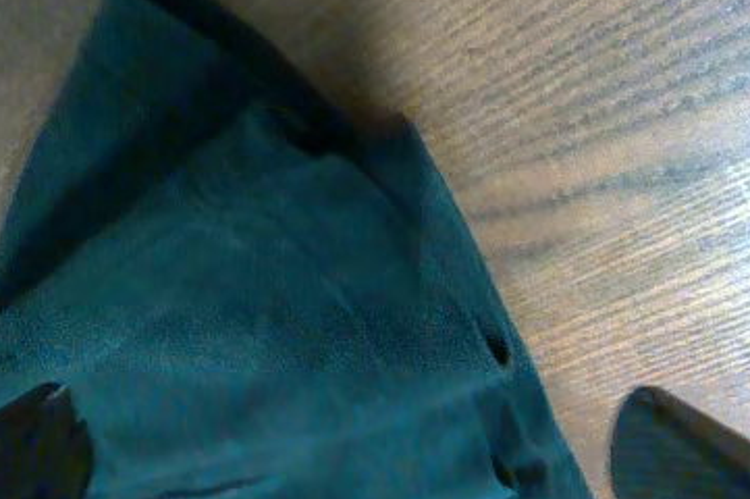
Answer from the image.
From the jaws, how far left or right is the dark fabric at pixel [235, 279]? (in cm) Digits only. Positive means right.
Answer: -2.7
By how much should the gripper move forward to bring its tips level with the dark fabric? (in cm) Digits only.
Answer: 7.0
